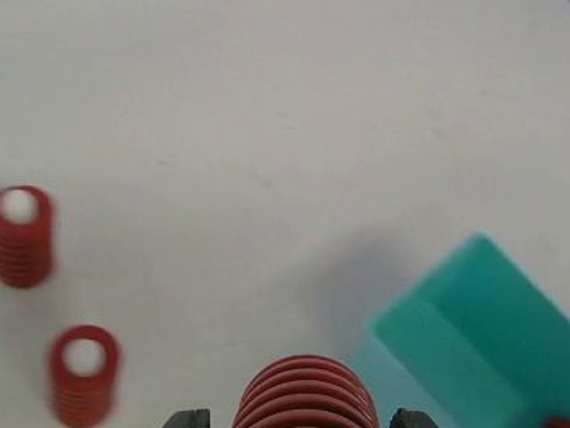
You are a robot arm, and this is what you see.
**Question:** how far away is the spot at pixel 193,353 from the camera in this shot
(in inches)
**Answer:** 13.0 in

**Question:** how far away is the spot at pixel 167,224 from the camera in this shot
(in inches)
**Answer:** 14.6 in

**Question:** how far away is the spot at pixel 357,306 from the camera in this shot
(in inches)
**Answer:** 14.8 in

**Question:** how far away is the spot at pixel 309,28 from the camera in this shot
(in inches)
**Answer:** 20.5 in

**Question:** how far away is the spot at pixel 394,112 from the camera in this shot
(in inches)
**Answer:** 19.3 in

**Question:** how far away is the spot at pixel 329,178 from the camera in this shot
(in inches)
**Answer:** 16.9 in

